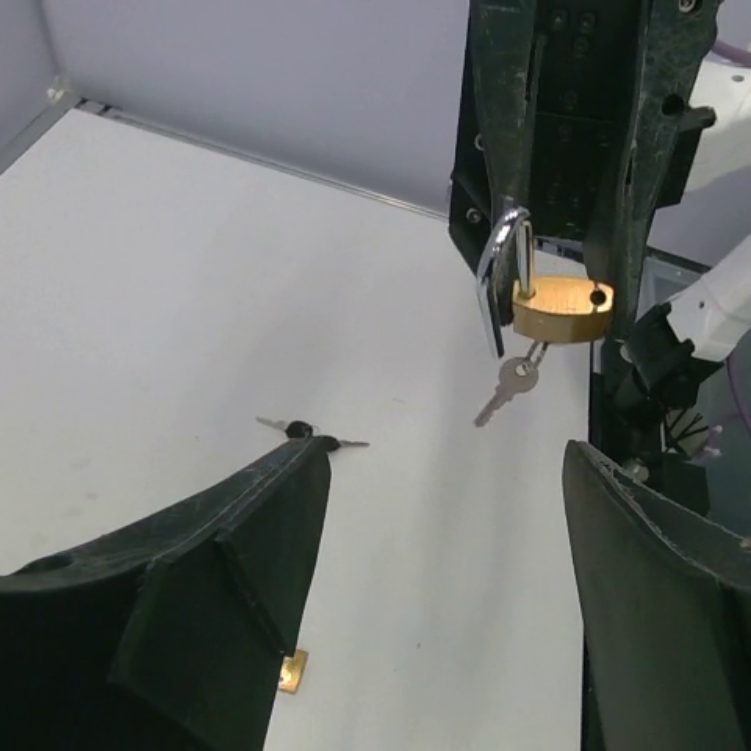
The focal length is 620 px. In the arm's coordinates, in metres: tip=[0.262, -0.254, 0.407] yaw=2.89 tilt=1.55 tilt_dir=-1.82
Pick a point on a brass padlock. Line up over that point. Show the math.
Brass padlock: at (557, 309)
Where the gripper would land: (324, 717)
Gap right in the image ~ 0.032 m
Gap up in the image ~ 0.052 m
Image right, in the arm's axes = (cos(yaw), sin(yaw)) = (cos(2.89), sin(2.89)) = (-0.969, 0.249)
Image up, in the arm's axes = (-sin(yaw), cos(yaw)) = (-0.249, -0.969)
Move = gap right * image right + gap up * image up = 0.032 * (-0.969, 0.249) + 0.052 * (-0.249, -0.969) = (-0.044, -0.042) m
New position = tip + move = (0.262, -0.254) + (-0.044, -0.042) = (0.218, -0.296) m
Distance to move = sqrt((-0.044)**2 + (-0.042)**2) = 0.061 m
Lined up already (within 0.02 m)? 0.061 >= 0.02, so no
